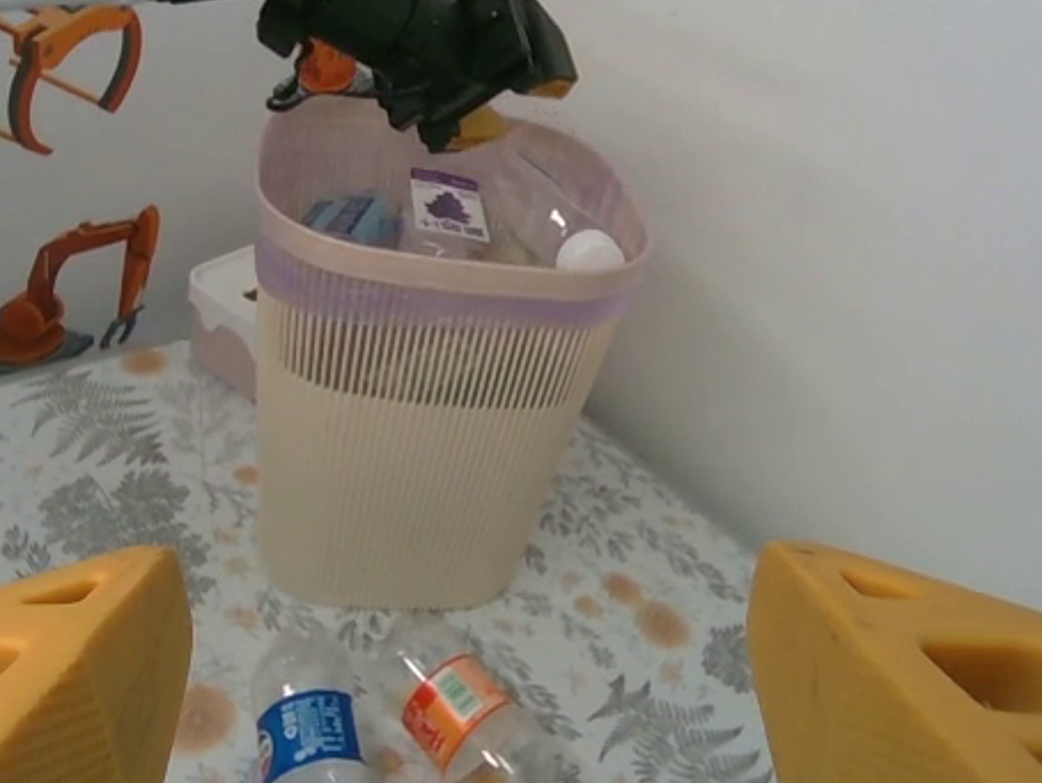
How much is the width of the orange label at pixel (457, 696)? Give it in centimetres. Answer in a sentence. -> A gripper closing on the orange label at pixel (457, 696) needs an opening of about 3.8 cm.
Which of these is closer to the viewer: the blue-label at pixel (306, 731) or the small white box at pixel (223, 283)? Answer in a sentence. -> Checking the blue-label at pixel (306, 731) against the small white box at pixel (223, 283), the one with less depth is the blue-label.
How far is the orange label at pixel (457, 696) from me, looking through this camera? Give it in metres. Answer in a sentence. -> The orange label at pixel (457, 696) is at a depth of 0.529 m.
